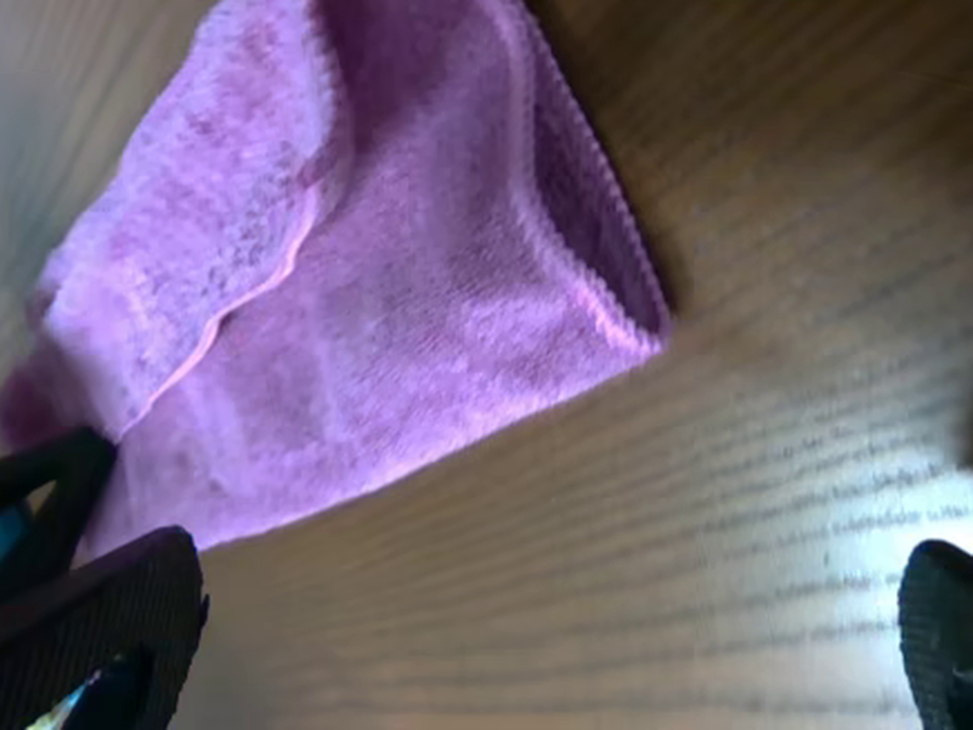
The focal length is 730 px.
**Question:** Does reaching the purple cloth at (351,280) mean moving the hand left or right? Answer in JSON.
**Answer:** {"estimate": "left"}

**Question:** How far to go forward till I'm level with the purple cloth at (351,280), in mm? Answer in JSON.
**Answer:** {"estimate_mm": 85}

